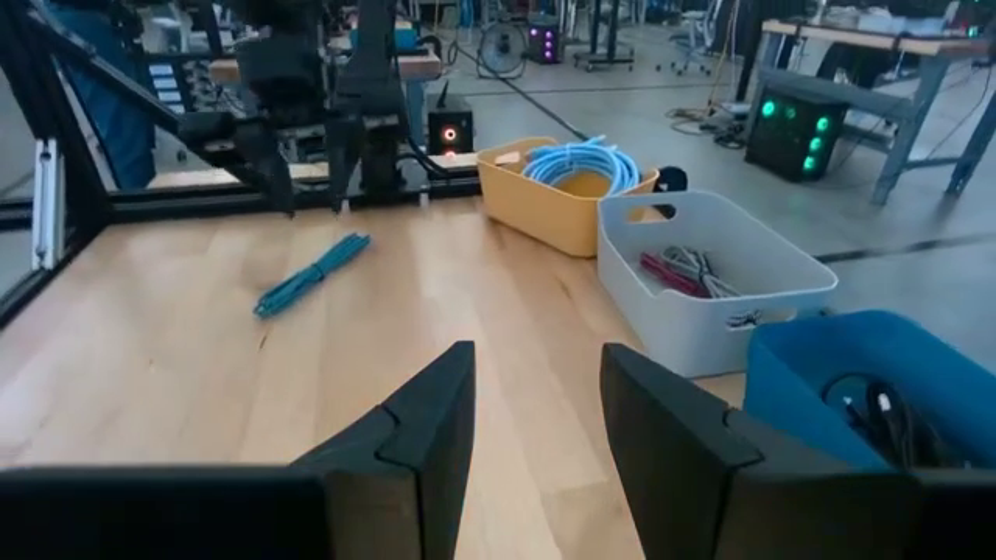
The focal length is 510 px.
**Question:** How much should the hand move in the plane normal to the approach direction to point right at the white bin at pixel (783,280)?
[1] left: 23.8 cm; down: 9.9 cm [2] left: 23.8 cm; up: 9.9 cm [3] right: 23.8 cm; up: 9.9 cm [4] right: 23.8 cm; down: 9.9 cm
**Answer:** [4] right: 23.8 cm; down: 9.9 cm

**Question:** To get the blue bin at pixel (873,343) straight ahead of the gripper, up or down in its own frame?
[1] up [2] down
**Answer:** [2] down

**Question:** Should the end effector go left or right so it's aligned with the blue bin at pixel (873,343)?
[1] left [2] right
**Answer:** [2] right

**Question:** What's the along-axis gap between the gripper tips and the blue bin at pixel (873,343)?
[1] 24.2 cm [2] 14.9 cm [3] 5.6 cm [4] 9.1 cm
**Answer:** [1] 24.2 cm

